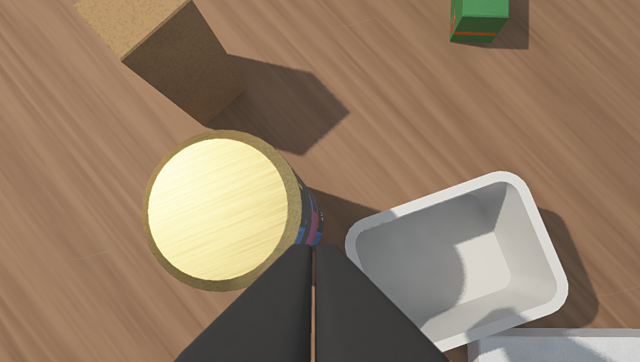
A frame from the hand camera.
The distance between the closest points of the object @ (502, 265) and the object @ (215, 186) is 0.6in.
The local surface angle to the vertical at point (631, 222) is 90 deg.
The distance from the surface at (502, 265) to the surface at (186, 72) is 7.9in.
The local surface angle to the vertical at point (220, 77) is 0 deg.
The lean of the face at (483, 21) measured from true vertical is 0 deg.
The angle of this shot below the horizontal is 82 deg.
